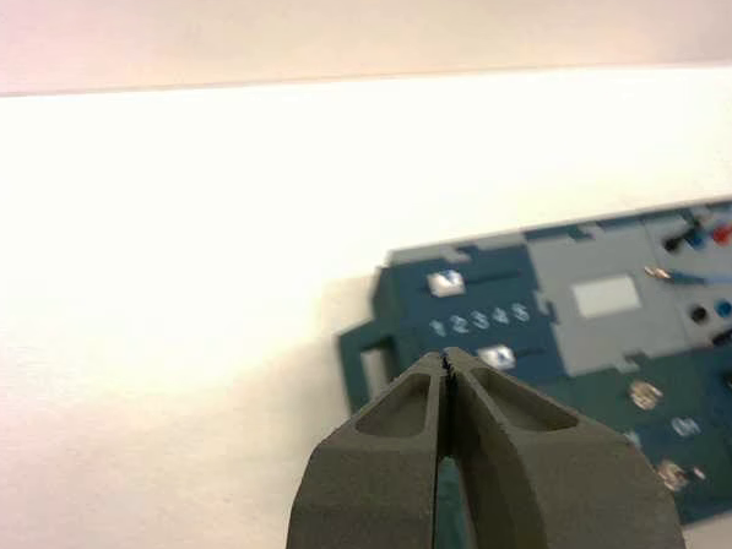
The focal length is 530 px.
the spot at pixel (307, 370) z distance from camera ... 419 mm.
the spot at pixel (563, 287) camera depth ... 367 mm.
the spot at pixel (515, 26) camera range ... 483 mm.
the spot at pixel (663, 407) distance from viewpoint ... 343 mm.
